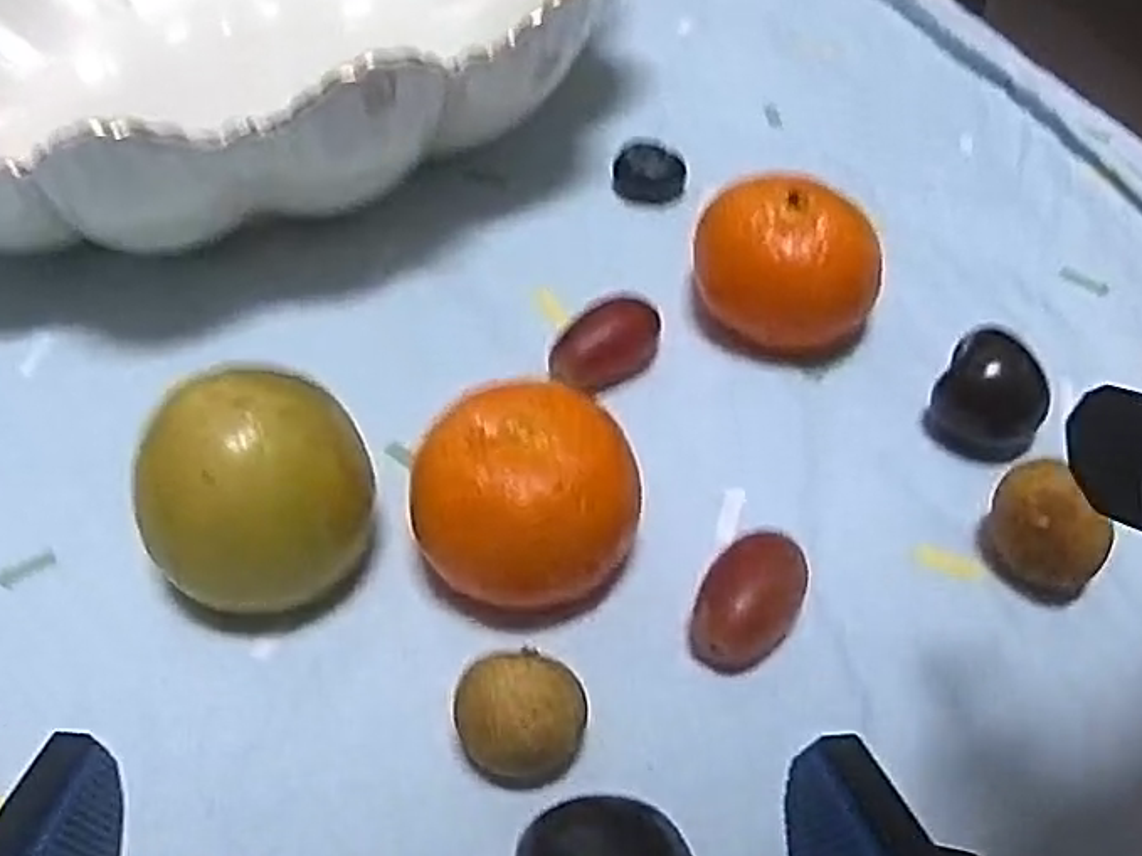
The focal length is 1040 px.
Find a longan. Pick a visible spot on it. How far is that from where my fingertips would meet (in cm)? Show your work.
Where the fingertips would meet: at (449, 743), depth ≈ 13.1 cm
Longan: at (517, 712), depth ≈ 16.7 cm
Ahead = object depth − fingertip depth = 16.7 − 13.1 = 3.6 cm
Right of the fingertips ≈ 1.1 cm
Down from the fingertips ≈ 0.4 cm
Distance = √(ahead² + right² + down²) = √(3.6² + 1.1² + 0.4²) = 3.8 cm
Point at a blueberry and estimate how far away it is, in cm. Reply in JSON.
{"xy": [650, 172], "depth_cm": 28.1}
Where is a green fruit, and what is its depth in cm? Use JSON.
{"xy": [253, 491], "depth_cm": 18.2}
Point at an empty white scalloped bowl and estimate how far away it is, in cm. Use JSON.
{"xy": [209, 34], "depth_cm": 37.5}
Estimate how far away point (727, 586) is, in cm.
18.4
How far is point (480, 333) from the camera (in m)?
0.255
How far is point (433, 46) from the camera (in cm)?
34.8
